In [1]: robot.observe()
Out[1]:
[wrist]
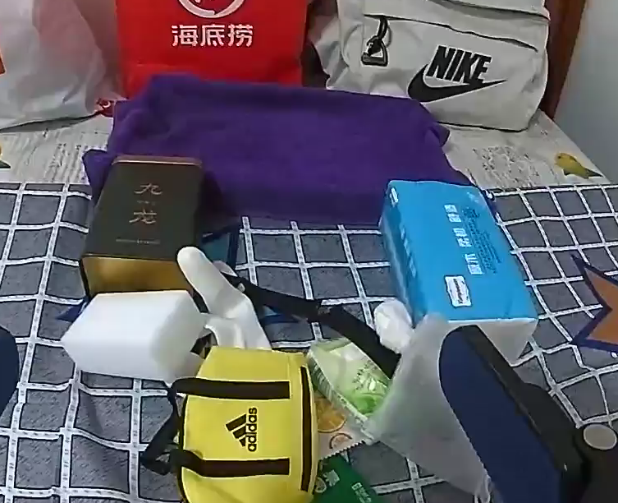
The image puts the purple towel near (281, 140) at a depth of 552 millimeters.
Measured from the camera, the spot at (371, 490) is 284 millimeters away.
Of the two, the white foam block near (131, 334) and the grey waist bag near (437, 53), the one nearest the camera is the white foam block.
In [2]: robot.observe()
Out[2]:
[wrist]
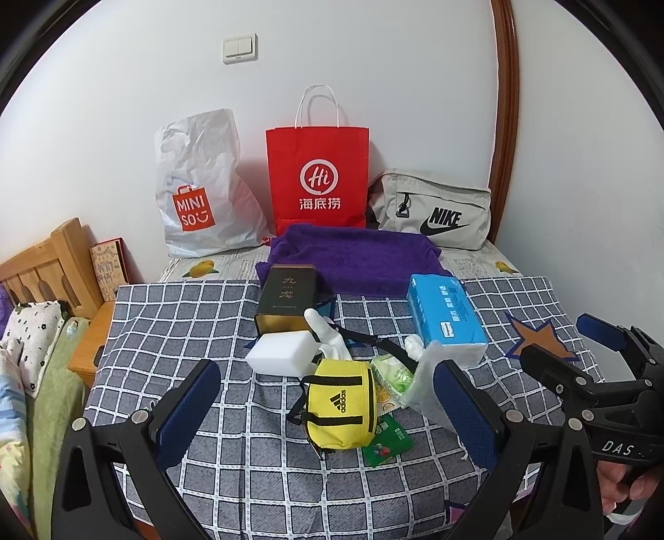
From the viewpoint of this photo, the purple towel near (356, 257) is 551 millimeters away.
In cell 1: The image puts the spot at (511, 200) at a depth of 512 millimeters.
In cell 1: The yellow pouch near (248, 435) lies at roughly 273 millimeters from the camera.
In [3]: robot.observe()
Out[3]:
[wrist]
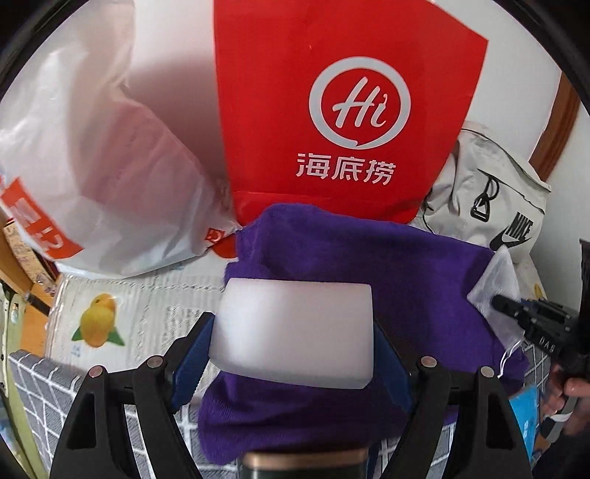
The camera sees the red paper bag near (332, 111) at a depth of 150 millimeters.
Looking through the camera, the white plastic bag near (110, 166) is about 104 millimeters away.
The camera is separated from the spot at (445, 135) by 158 millimeters.
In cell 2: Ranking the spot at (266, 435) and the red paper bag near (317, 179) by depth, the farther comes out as the red paper bag near (317, 179).
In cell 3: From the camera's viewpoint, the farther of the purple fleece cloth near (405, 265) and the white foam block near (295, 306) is the purple fleece cloth.
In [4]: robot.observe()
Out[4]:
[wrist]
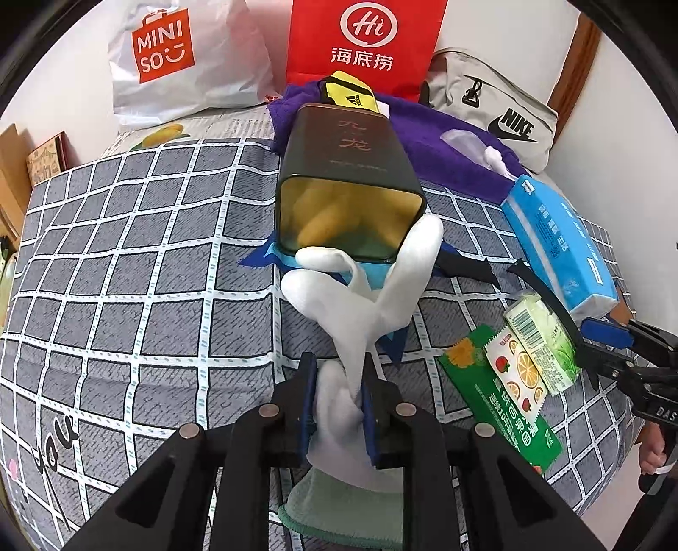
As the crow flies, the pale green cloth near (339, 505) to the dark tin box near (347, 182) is 150 millimeters.
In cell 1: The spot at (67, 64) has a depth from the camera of 485 millimeters.
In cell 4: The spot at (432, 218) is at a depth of 132 millimeters.
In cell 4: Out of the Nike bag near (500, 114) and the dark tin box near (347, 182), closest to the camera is the dark tin box.
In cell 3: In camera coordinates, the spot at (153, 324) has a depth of 187 millimeters.
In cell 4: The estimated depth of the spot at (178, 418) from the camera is 97 millimeters.
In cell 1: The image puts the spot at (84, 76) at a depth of 517 millimeters.
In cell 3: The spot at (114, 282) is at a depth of 203 millimeters.
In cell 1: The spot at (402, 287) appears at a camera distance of 391 millimeters.
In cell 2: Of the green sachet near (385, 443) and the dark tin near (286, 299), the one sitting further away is the dark tin.
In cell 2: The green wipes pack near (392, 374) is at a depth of 292 millimeters.
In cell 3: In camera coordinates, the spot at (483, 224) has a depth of 225 millimeters.
